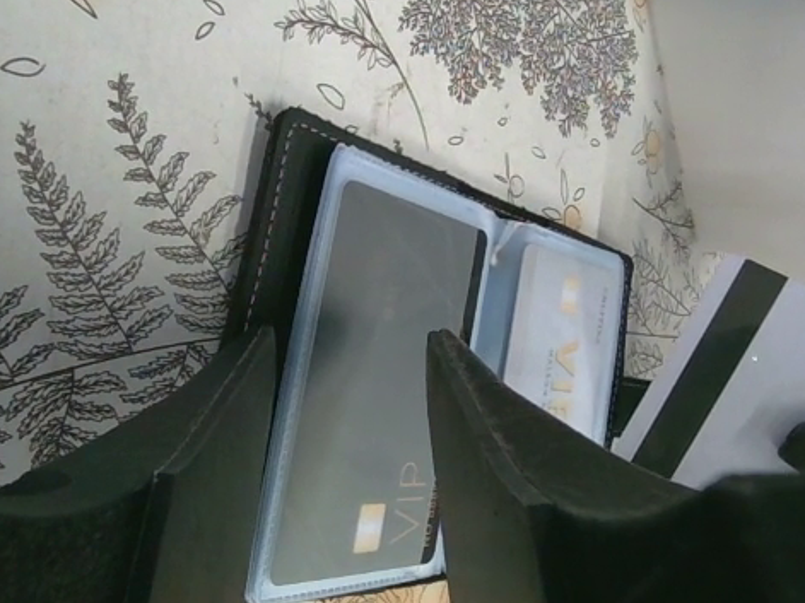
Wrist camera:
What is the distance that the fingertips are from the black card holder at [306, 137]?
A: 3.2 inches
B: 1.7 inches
B: 1.7 inches

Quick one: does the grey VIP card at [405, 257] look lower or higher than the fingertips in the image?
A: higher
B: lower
A: higher

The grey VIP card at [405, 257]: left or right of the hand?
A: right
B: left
A: right

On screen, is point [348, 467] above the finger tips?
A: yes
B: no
B: no

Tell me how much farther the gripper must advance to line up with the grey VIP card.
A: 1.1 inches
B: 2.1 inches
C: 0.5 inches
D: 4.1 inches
A: 1.1 inches

